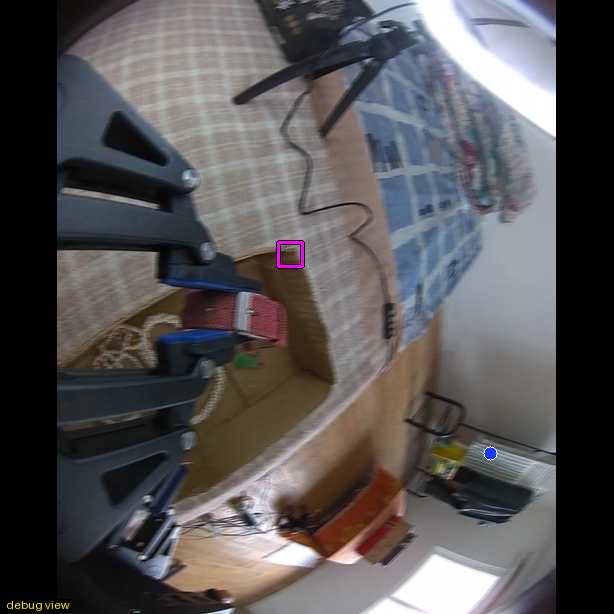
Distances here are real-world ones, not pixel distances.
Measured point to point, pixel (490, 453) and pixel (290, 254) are 192.2 cm apart.
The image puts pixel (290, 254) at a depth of 20.1 cm.
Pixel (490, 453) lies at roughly 109.9 cm from the camera.
